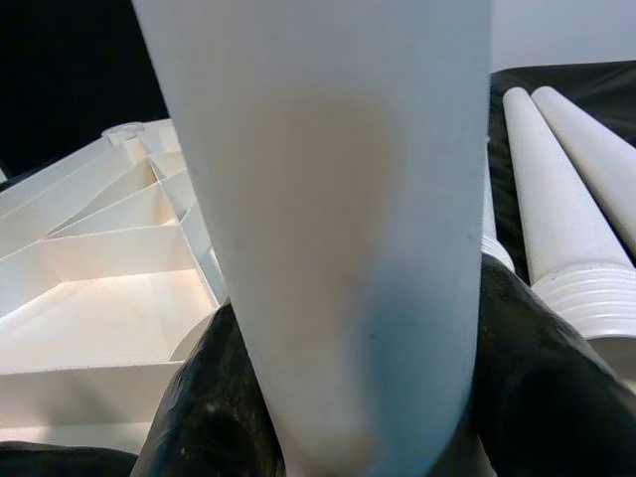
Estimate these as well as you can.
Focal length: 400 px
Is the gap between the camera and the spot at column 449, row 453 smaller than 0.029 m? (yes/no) No
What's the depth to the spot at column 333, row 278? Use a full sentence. In camera coordinates, the spot at column 333, row 278 has a depth of 0.051 m.
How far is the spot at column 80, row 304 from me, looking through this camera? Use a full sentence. Measured from the camera, the spot at column 80, row 304 is 0.236 m away.
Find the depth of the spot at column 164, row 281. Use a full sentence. Relative to the camera, the spot at column 164, row 281 sits at a depth of 0.248 m.
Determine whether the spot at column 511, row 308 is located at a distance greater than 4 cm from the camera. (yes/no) Yes
